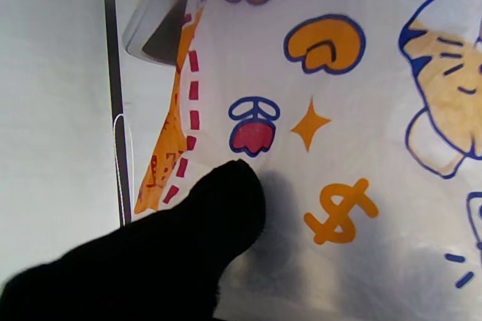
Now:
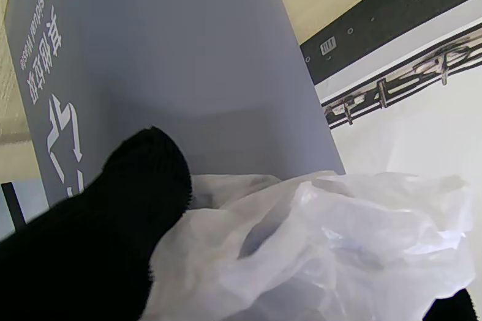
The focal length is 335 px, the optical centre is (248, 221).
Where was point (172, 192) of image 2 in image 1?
on the gripper
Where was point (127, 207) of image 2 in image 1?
on the gripper
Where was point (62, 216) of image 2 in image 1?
on the gripper
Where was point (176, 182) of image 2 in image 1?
on the gripper
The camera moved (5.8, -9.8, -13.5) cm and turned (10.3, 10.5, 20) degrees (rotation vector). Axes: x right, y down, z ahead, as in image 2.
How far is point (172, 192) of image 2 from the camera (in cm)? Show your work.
In image 1: it moves with the camera, so can't triangulate
Depth by eye ≈ 8.5 cm
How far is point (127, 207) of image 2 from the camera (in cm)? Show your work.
In image 1: it moves with the camera, so can't triangulate
Depth by eye ≈ 7.1 cm
